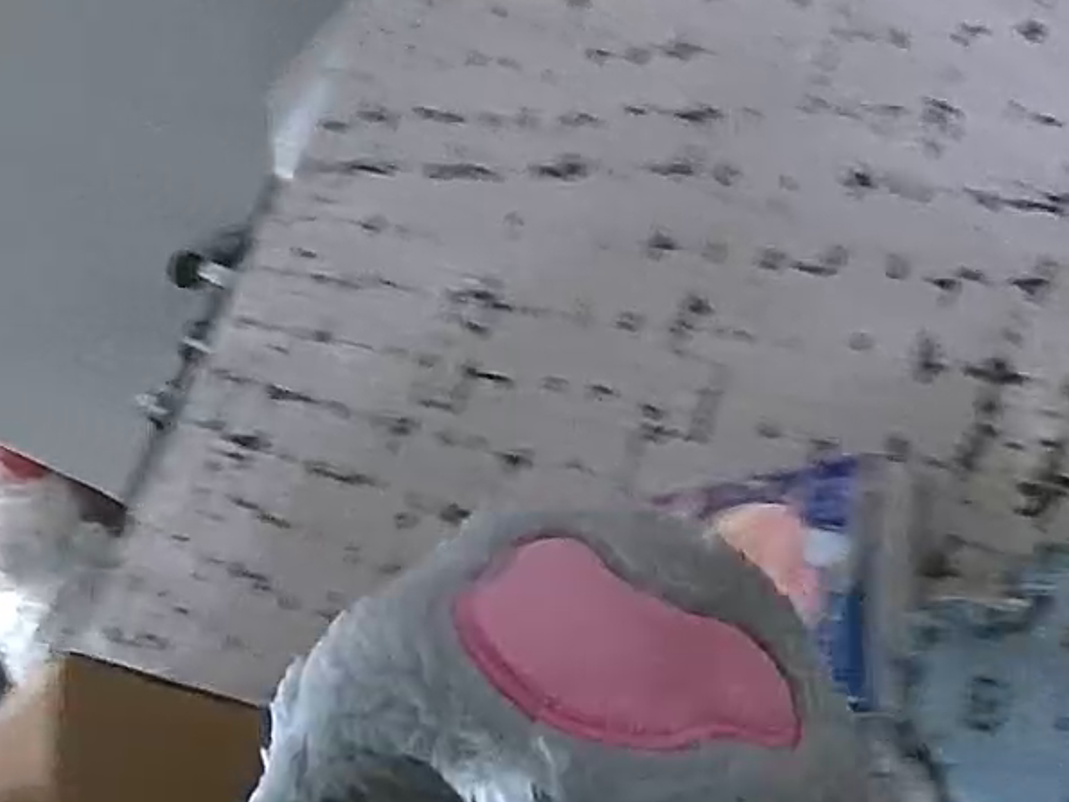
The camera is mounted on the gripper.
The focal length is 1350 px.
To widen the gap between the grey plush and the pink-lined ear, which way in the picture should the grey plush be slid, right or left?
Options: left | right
left
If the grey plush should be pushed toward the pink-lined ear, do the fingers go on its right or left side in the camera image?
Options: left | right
left
